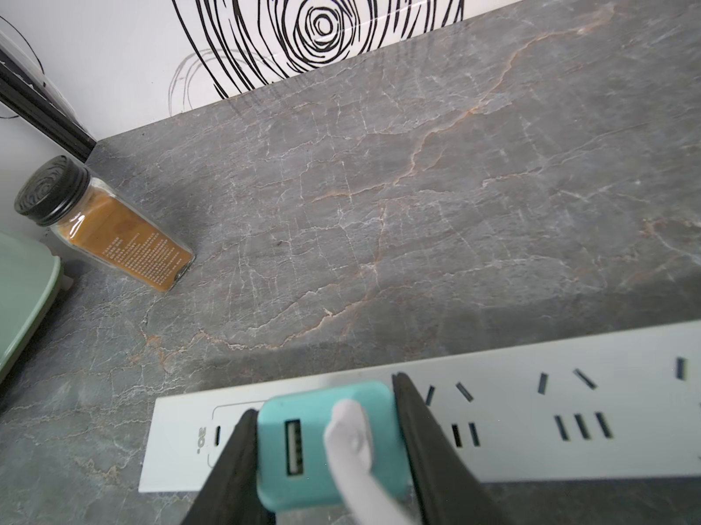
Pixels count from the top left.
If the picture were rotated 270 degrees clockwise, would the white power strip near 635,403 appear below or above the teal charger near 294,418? above
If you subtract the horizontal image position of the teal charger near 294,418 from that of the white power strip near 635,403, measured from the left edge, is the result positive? yes
